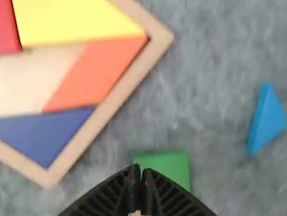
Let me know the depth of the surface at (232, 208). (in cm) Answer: 20.3 cm
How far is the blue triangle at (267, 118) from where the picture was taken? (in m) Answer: 0.187 m
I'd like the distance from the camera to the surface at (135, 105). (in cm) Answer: 18.8 cm
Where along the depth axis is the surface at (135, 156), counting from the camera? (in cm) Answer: 19.1 cm
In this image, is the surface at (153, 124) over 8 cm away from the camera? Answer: Yes
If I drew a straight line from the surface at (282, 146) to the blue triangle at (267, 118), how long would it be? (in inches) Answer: 1.2 in
